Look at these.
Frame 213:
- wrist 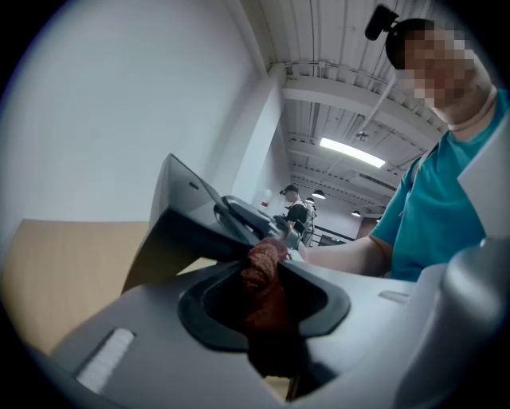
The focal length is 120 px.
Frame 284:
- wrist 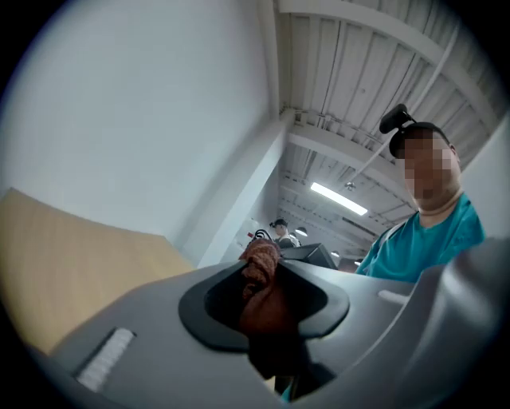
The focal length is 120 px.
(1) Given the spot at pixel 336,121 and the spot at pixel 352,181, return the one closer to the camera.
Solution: The spot at pixel 336,121
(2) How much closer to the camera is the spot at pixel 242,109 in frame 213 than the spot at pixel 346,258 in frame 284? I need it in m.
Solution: 2.9 m
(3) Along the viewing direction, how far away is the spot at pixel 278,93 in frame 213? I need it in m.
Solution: About 1.1 m
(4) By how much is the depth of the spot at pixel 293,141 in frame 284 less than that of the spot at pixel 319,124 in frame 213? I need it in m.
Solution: 0.3 m
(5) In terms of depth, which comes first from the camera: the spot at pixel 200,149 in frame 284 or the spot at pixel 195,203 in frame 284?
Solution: The spot at pixel 200,149 in frame 284
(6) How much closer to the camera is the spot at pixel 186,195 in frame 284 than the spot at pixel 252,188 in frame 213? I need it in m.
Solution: 0.6 m
